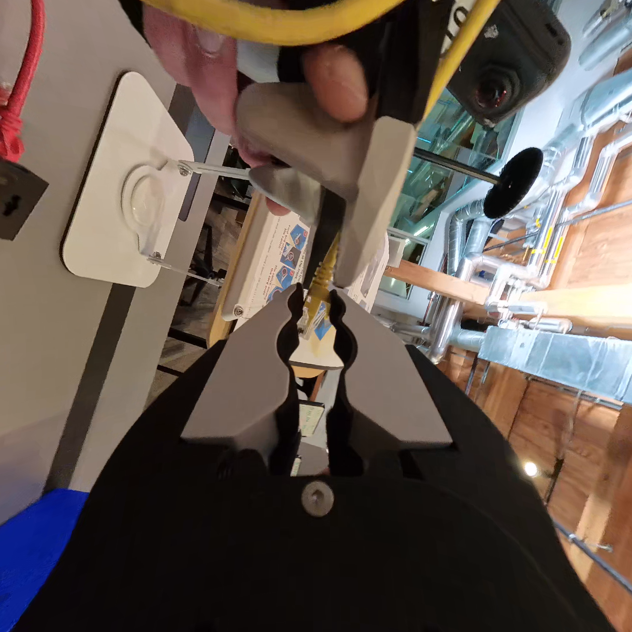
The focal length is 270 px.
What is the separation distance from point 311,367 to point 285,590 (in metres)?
0.400

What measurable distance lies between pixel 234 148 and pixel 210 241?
0.786 meters

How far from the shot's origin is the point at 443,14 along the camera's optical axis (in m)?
0.081

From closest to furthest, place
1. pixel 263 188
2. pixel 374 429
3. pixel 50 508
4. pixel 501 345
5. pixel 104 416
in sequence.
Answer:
1. pixel 374 429
2. pixel 263 188
3. pixel 50 508
4. pixel 104 416
5. pixel 501 345

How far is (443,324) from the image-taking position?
9.795 feet

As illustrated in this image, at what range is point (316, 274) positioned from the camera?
13.4 centimetres

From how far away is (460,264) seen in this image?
299.7cm

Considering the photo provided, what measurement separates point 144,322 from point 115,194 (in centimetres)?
21.2

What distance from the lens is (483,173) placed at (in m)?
1.581

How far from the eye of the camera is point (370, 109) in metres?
0.090

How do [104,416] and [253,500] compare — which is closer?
[253,500]

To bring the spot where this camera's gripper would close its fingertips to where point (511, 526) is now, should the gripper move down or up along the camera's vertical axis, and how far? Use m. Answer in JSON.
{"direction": "down", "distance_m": 0.054}

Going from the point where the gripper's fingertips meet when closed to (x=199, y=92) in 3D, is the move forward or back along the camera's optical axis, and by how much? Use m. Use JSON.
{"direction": "back", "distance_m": 0.041}

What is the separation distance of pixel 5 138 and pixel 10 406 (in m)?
0.250

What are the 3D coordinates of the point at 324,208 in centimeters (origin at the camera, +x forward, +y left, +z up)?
(15.3, -0.5, 6.2)

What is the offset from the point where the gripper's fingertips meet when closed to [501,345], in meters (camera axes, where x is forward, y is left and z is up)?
(2.071, -1.552, -0.262)

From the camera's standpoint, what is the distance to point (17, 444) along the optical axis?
0.938 ft

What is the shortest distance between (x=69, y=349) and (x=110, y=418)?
0.183 meters

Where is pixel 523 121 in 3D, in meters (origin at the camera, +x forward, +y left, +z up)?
(2.711, -2.122, 1.990)

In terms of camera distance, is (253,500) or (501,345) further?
(501,345)

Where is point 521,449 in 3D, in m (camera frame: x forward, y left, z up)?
(2.670, -2.073, -1.344)

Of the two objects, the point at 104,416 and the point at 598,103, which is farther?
the point at 598,103

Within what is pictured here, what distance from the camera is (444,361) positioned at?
13.345 feet

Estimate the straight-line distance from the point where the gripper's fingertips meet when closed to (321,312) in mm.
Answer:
278

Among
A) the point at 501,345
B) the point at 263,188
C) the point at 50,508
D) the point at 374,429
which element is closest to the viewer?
the point at 374,429

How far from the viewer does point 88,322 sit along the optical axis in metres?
0.327

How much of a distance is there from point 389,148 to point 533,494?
3.89 inches
